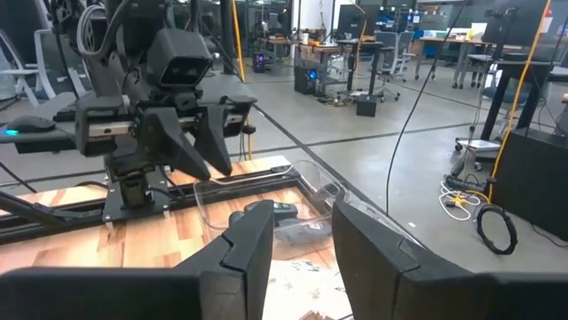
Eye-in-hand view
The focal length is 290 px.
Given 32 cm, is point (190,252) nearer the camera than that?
no
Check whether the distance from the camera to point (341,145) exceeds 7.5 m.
no
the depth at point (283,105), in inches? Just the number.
184.9
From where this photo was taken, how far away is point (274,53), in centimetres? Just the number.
632.1
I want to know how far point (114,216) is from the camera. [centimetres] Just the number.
56.2
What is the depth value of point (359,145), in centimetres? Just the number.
327.8
